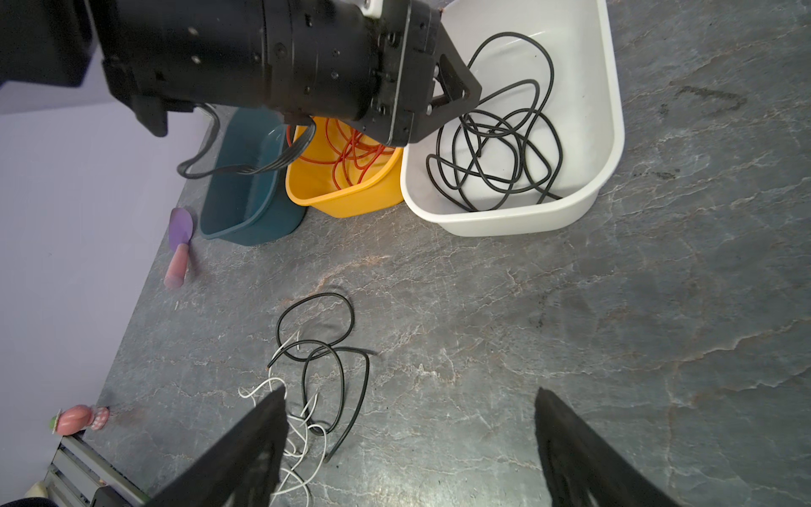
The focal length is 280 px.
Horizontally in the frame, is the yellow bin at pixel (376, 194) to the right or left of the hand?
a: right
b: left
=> b
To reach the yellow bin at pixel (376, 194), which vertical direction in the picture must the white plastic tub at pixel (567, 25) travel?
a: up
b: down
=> b
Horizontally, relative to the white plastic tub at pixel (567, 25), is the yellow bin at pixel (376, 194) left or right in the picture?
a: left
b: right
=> a
